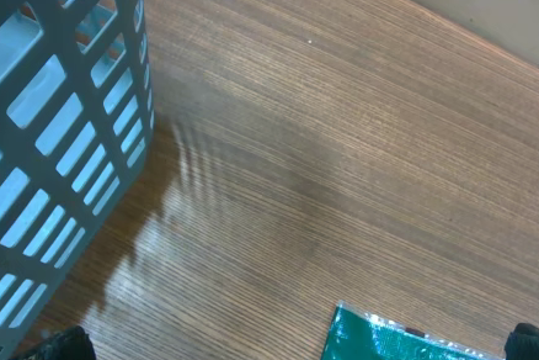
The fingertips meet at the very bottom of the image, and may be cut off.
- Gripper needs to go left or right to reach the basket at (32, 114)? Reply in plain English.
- Left, as far as I can tell.
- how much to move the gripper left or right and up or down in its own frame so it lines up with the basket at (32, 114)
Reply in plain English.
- Move the gripper 99mm left and 39mm up.
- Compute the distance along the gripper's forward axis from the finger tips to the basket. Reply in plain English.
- The basket: 74mm.
